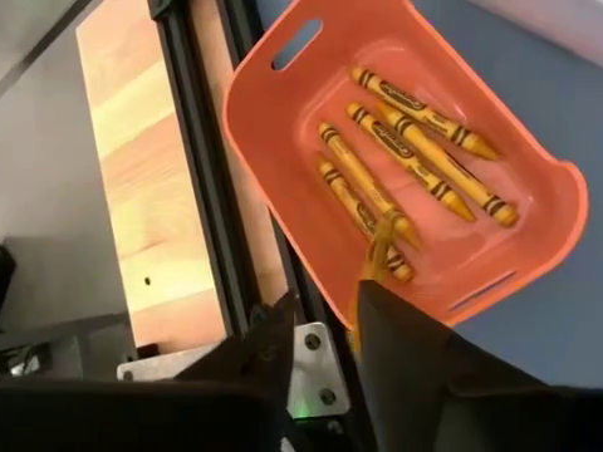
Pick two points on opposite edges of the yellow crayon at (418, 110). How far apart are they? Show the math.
Actual size ≈ 9.1 cm
Endpoints: (351, 70), (497, 157)
Size in the image = √((497 − 351)² + (157 − 70)²) = 170 px
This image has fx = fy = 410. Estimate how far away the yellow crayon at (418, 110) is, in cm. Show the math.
Distance = focal length × actual size ÷ size in the image = 410 × 9.1 ÷ 170 = 21.9 cm
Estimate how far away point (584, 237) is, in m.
0.18
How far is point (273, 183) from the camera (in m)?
0.21
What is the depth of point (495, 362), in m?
0.06
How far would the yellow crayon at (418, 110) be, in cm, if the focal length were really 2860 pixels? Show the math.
Distance = focal length × actual size ÷ size in the image = 2860 × 9.1 ÷ 170 = 153.1 cm
